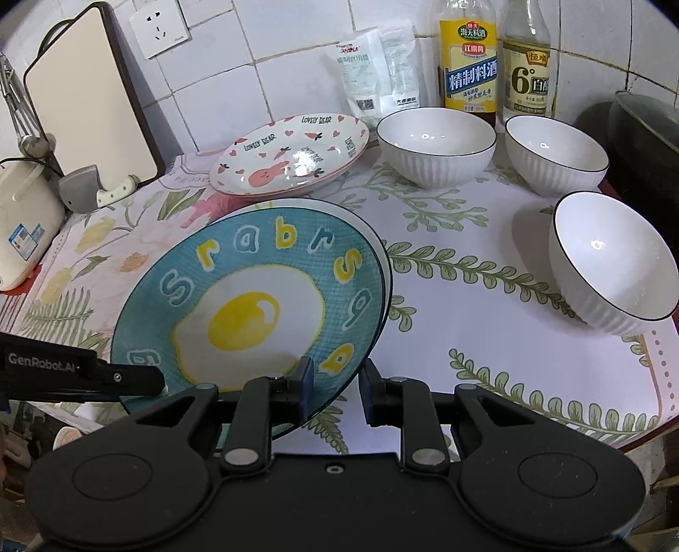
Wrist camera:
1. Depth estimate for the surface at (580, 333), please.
Around 178 mm
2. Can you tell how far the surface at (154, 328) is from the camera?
Around 195 mm
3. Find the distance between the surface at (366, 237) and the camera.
Around 192 mm
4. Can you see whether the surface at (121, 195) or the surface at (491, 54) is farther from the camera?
The surface at (121, 195)
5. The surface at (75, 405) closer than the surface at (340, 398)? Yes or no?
No
